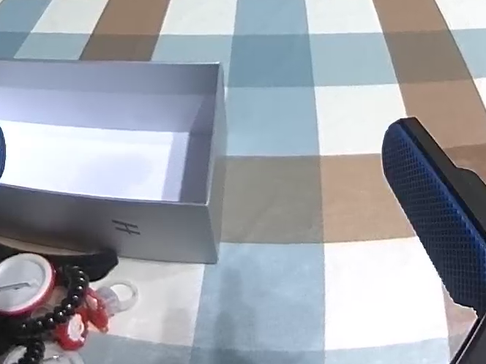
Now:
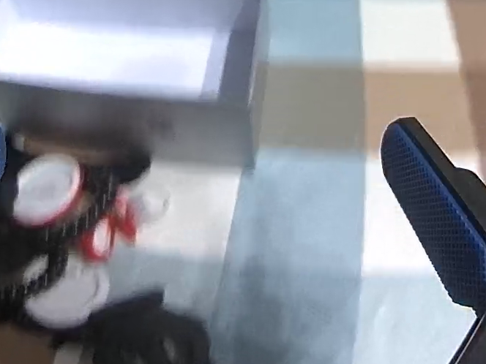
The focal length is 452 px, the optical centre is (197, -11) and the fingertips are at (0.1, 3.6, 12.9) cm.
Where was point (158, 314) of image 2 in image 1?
out of view
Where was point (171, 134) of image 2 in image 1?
[135, 234]
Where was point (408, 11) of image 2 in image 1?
[363, 97]
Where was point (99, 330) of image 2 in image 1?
out of view
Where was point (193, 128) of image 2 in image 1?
[156, 228]
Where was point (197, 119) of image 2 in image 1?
[159, 219]
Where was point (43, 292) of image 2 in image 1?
out of view
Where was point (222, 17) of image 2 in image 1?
[181, 118]
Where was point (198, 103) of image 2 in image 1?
[160, 203]
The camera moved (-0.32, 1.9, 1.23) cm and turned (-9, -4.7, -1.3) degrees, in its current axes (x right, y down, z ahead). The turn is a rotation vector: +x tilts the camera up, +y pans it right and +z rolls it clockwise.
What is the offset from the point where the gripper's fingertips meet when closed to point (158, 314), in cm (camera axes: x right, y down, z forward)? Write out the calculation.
Same point in image 1: out of view, so can't triangulate
Depth ≈ 15.1 cm
Right of the camera ≈ -1.6 cm
Down from the camera ≈ 13.4 cm
Offset = (right, down, depth) − fingertips = (-1.6, 13.4, 15.1) − (0.1, 3.6, 12.9) = (-1.7, 9.8, 2.2) cm
Would the fingertips close on that exact spot? no
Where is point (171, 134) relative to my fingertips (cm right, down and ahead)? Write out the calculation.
Same point in image 1: (135, 234)
Lens distortion: too large to triangulate
Depth ≈ 20.3 cm
Right of the camera ≈ -1.2 cm
Down from the camera ≈ 6.8 cm
Offset = (right, down, depth) − fingertips = (-1.2, 6.8, 20.3) − (0.1, 3.6, 12.9) = (-1.3, 3.2, 7.4) cm
Would the fingertips close on that exact spot? no
